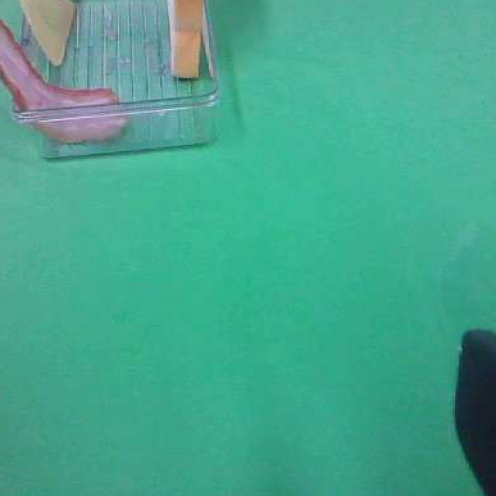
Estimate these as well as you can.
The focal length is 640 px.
To bring the tool in line with the bacon strip @ column 31, row 92, nudge it left.
Reaching the bread slice @ column 182, row 42 means the fingers travel 1.3 cm left, 2.6 cm up and 36.6 cm forward.
The range from the camera to the bacon strip @ column 31, row 92 is 41.8 cm.
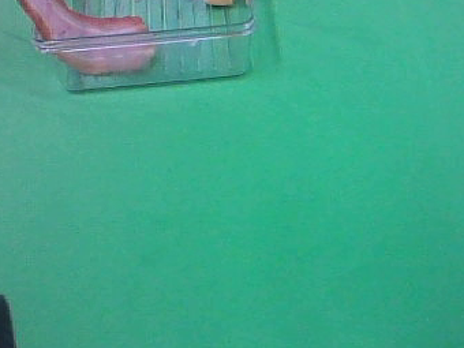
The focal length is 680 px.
To bring the tool in line with the bacon strip @ column 55, row 21, nudge it left.
The range from the camera to the bacon strip @ column 55, row 21 is 41.8 cm.
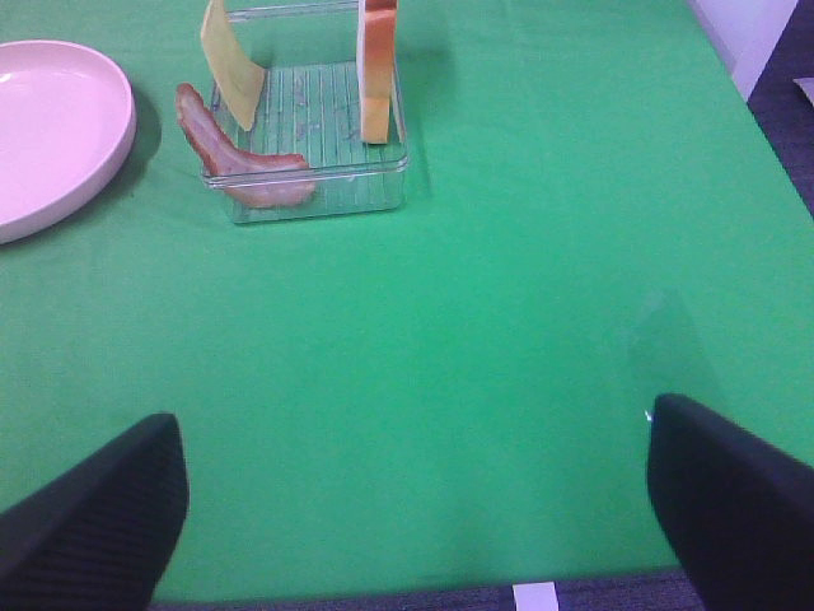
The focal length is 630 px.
To bring the tool in line with the bread slice @ column 377, row 94, nudge it left.
The range from the camera to the bread slice @ column 377, row 94 is 44.4 cm.
